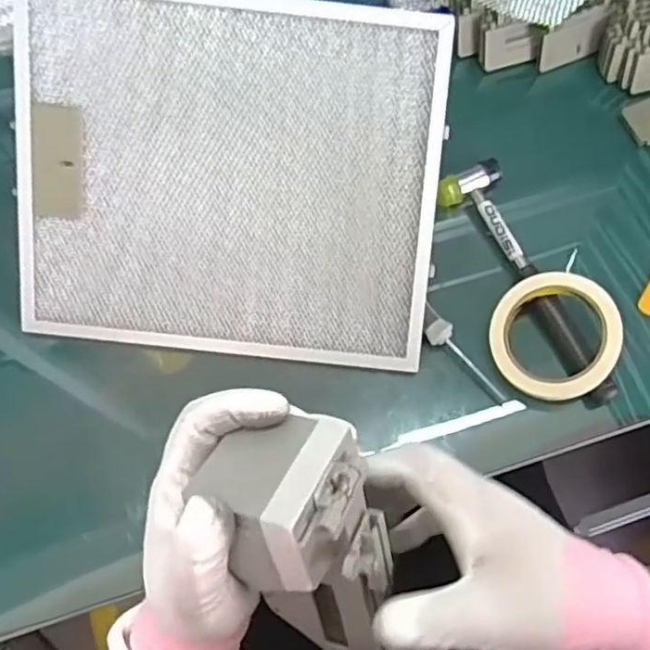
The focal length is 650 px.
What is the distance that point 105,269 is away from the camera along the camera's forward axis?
1.845 feet

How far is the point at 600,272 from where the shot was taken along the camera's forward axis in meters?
0.980

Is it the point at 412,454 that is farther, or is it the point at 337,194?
the point at 337,194

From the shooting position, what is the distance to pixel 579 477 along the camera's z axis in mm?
1156

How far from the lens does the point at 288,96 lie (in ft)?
1.764

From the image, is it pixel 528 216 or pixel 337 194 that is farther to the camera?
pixel 528 216

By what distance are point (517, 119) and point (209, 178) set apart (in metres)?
0.591

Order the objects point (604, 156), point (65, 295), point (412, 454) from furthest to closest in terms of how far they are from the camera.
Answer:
point (604, 156) → point (65, 295) → point (412, 454)

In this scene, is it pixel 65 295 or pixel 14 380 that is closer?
pixel 65 295

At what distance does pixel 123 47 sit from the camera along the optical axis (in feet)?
1.768

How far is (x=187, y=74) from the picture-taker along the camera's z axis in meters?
0.540

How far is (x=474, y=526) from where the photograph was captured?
301mm

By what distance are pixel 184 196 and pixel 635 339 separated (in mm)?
722

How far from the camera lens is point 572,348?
533 millimetres

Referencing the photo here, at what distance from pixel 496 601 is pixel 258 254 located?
352mm

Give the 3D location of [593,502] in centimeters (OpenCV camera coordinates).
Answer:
(49.9, 32.8, 114.6)

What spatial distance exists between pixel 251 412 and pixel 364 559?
0.276 ft

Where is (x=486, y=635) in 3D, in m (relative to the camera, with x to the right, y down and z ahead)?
(0.071, 0.137, 0.272)

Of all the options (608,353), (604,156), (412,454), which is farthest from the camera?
(604,156)

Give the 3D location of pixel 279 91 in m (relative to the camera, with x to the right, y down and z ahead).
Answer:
(-0.034, -0.184, 0.537)

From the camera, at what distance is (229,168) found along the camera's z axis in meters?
0.547

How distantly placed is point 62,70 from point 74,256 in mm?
143

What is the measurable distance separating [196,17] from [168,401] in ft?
2.333
